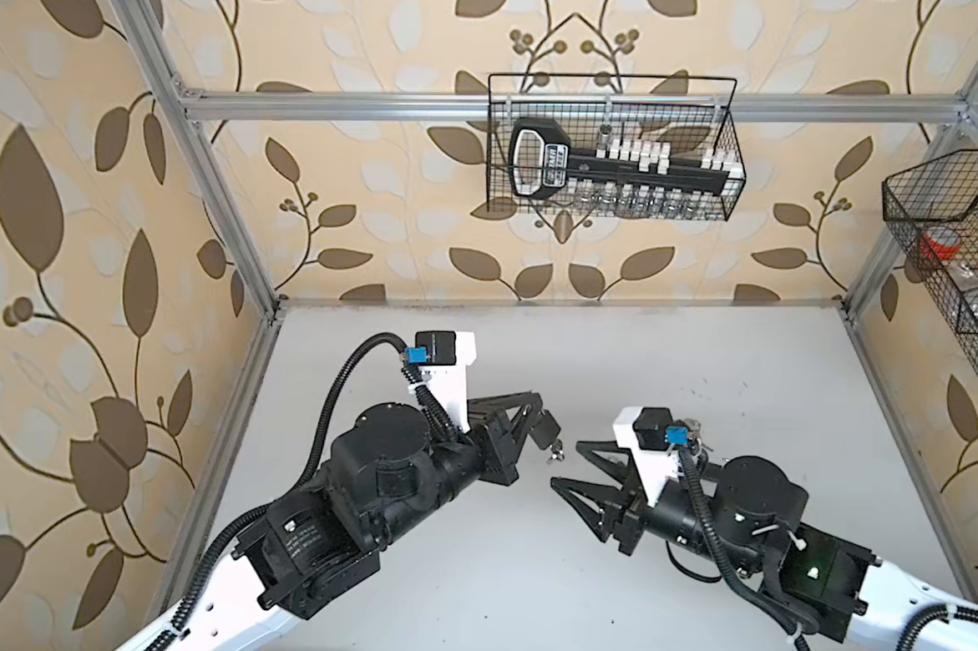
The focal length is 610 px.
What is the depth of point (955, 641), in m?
0.467
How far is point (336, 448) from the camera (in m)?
0.438
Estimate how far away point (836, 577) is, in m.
0.521
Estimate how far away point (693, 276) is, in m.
1.211
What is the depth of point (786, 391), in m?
1.094
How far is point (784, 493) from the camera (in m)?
0.500
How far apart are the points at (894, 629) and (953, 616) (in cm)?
4.3
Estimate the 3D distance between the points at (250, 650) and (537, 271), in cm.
89.0
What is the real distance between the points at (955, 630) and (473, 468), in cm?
39.7
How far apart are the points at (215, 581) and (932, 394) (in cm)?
105.8
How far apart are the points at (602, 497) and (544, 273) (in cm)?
70.5
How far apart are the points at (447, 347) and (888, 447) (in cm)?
84.9
